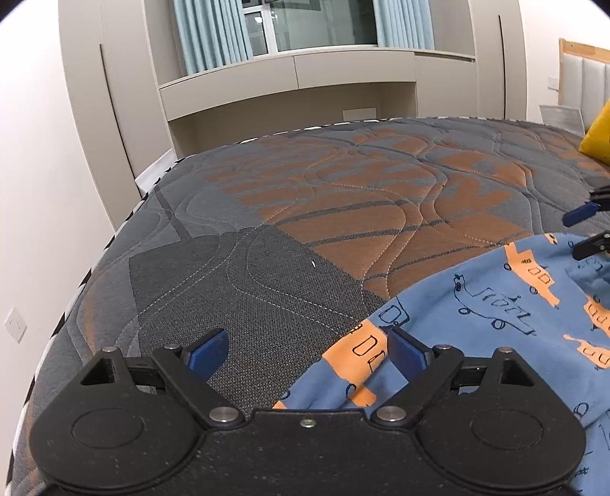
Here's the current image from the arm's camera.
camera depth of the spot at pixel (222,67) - 1.1 metres
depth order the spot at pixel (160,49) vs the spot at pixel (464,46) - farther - the spot at pixel (464,46)
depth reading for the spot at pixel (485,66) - 1.2 metres
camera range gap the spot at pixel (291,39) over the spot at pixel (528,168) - 1.1 metres
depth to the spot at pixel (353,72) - 1.2 metres
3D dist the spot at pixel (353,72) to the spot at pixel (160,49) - 1.1 metres
